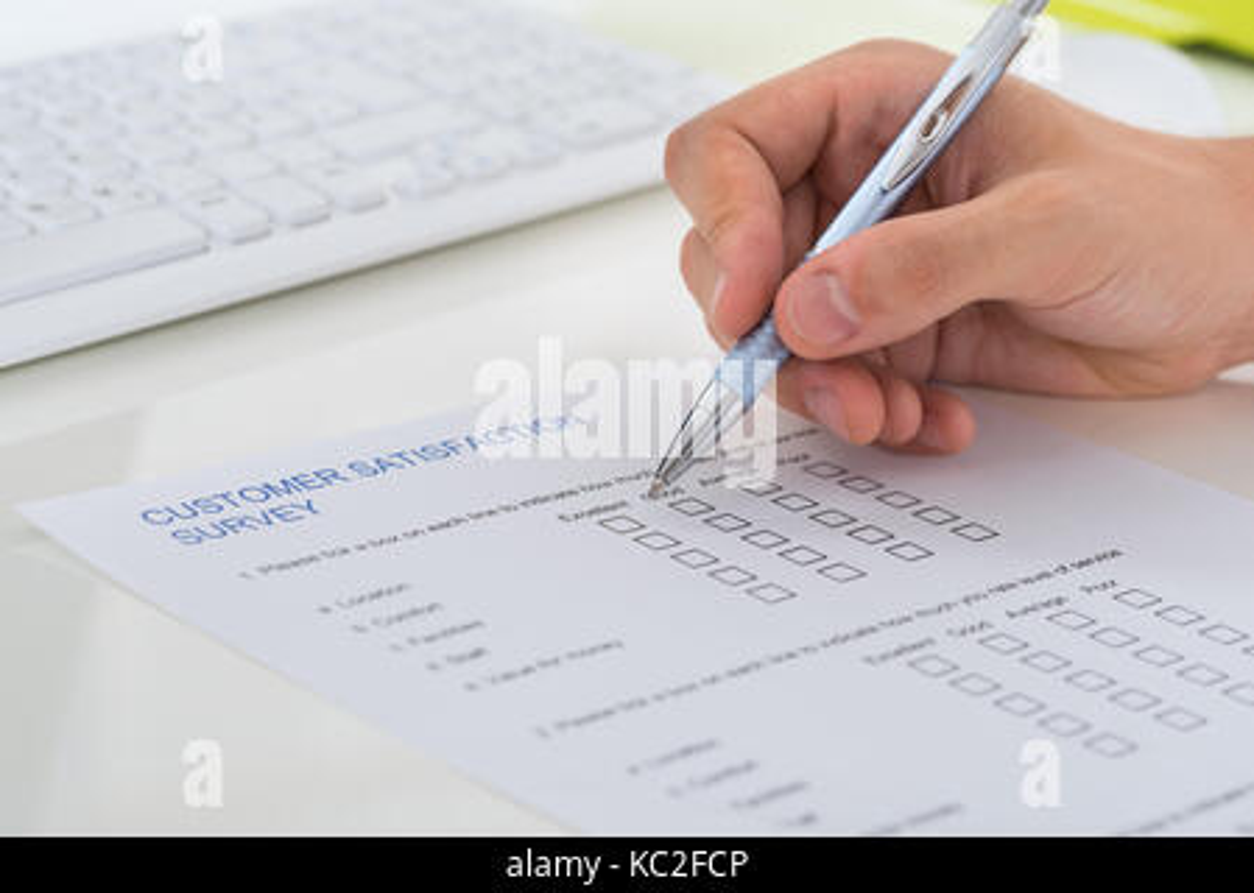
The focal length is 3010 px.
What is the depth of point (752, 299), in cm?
67.7
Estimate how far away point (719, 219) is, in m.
0.695
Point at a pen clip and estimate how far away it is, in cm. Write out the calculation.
Location: (925, 135)
Edge pixels: (883, 191), (973, 73)
Size in pixels = sqrt((973 - 883)**2 + (191 - 73)**2) = 148 px
True size ~ 3.3 cm
Depth = focal length * true size / size in pixels = 3010 * 3.3 / 148 = 67.1 cm
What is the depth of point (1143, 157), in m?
0.695
